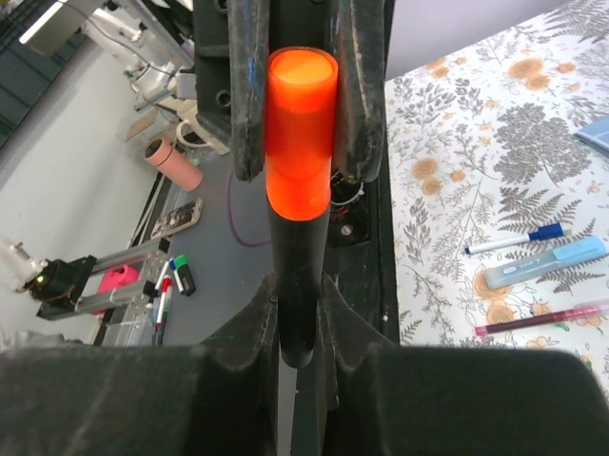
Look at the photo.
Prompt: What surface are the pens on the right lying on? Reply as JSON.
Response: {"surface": "white cloth with a floral and leaf pattern"}

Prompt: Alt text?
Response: A robot gripper holds an object up close, with a cluttered workspace behind it.

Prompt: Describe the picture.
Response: A gripper's dark jaws hold an orange and black cylindrical object, with pens on a patterned cloth to the right and assorted items on a grey surface to the left.

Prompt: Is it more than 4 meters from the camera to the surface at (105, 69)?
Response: No.

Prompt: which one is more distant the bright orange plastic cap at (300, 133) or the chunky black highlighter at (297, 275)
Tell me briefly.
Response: The chunky black highlighter is further.

